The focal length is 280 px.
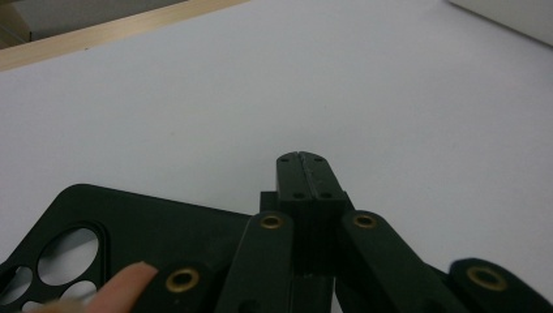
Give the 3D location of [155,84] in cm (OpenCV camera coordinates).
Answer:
(-10.5, -6.3, 24.6)

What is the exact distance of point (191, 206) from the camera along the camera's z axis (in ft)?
0.547

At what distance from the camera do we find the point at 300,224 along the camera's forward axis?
0.080 meters

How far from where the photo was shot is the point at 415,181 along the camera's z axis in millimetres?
179

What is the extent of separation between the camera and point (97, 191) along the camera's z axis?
17.5cm

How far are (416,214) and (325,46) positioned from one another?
0.184 meters

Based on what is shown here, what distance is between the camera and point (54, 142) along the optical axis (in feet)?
0.675

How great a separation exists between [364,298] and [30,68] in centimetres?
34.3

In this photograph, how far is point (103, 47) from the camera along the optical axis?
11.22 inches

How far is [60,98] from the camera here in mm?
237

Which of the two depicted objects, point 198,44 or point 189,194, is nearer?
point 189,194

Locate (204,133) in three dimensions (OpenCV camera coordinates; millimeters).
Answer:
(-53, -17, 209)

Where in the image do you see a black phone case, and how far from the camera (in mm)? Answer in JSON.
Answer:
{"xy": [132, 226], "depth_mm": 159}

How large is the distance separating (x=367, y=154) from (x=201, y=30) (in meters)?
0.222

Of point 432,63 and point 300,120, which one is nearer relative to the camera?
point 300,120

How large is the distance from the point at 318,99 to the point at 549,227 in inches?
6.43

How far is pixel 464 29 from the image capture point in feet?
0.952

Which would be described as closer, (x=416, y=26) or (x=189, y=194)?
(x=189, y=194)
